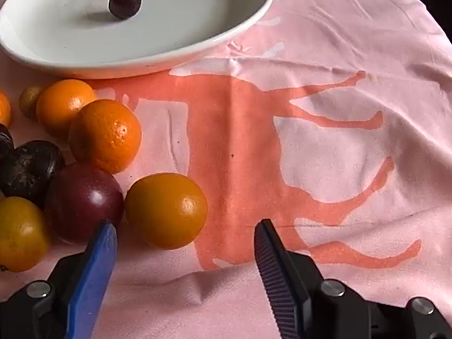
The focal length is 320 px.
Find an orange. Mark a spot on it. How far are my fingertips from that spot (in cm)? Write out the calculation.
Where the fingertips would meet: pixel (189, 234), depth ~ 12.9 cm
Orange: pixel (165, 210), depth ~ 13.7 cm
Forward = object depth - fingertip depth = 13.7 - 12.9 = 0.8 cm
Right of the fingertips ~ -1.0 cm
Down from the fingertips ~ -0.9 cm
Distance = sqrt(forward**2 + right**2 + down**2) = sqrt(0.8**2 + (-1.0)**2 + (-0.9)**2) = 1.6 cm
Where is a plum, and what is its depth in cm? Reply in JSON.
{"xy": [83, 201], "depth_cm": 13.6}
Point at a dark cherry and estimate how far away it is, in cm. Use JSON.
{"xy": [123, 1], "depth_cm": 25.2}
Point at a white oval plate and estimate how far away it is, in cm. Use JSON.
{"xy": [233, 14], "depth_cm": 26.0}
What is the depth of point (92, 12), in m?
0.282
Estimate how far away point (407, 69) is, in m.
0.221
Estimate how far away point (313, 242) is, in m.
0.150
